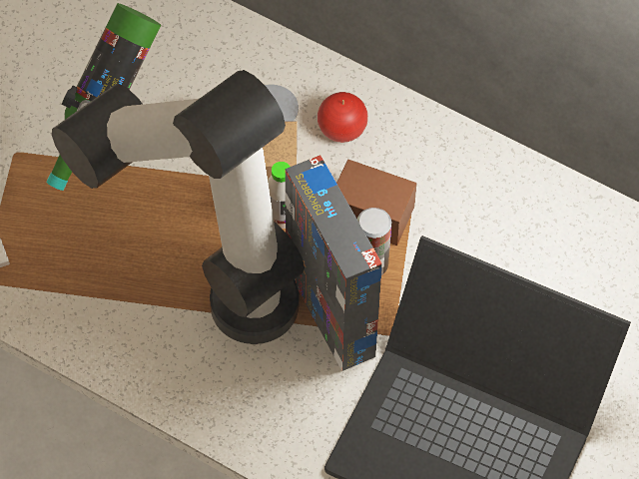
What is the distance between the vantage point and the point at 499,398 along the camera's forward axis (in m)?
3.220

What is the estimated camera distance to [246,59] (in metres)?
3.547

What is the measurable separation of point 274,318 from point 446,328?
0.876ft

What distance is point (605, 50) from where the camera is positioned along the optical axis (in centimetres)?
342.3

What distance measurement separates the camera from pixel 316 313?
10.728 ft

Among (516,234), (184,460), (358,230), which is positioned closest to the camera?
(358,230)

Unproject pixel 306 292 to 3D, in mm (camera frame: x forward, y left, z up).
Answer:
(3279, 21, -82)

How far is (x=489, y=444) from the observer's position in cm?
318.0

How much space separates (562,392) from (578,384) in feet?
0.097

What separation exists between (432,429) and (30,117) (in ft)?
2.812

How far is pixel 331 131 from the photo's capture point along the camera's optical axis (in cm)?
341.7

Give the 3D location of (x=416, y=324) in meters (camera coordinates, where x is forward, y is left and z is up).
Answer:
(3.222, -0.147, -0.129)

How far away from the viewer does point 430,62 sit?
372.6cm

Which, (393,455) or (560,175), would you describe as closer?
(393,455)

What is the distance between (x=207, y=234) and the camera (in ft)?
11.073

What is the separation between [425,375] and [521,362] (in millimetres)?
153

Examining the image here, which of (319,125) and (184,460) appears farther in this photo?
(184,460)
